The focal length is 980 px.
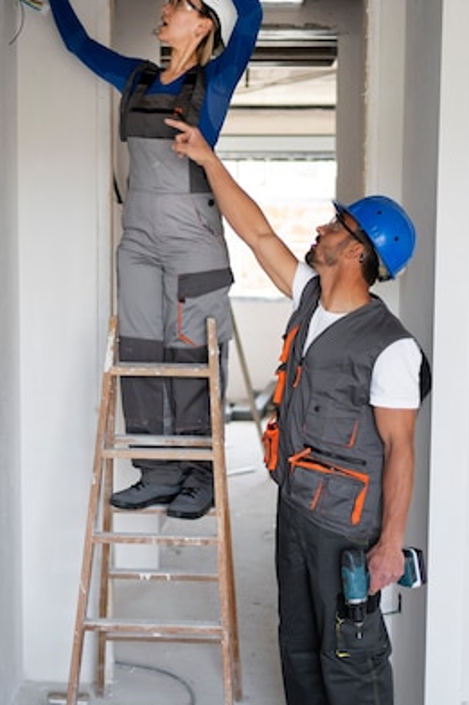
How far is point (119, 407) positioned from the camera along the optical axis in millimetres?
3941

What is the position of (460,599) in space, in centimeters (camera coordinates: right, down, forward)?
(67, 73, 292)

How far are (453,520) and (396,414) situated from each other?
579 millimetres

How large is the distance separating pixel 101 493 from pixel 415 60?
1728 millimetres

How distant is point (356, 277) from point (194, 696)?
166cm

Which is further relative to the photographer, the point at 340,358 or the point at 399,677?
the point at 399,677

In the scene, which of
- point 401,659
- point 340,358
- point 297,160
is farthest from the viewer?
point 297,160

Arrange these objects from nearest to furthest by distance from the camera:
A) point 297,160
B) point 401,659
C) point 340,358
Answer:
1. point 340,358
2. point 401,659
3. point 297,160

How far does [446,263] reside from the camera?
2859 millimetres

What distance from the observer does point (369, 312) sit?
2.58 m

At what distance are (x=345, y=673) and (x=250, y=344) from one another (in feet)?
24.8

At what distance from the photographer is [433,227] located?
9.49 feet

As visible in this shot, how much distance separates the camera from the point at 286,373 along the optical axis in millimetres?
2725

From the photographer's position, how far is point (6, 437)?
313cm

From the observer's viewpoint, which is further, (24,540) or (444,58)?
(24,540)

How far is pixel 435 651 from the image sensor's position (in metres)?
2.94

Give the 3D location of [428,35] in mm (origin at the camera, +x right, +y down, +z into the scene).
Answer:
(587, -961, 2990)

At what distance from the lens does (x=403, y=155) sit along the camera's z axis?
336 cm

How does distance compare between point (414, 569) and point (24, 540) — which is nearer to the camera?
point (414, 569)

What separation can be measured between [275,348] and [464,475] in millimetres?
7245

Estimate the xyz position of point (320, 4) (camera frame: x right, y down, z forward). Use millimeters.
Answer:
(392, -1583, 4474)

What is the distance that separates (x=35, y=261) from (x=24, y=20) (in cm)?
80

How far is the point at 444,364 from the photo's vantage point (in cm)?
288
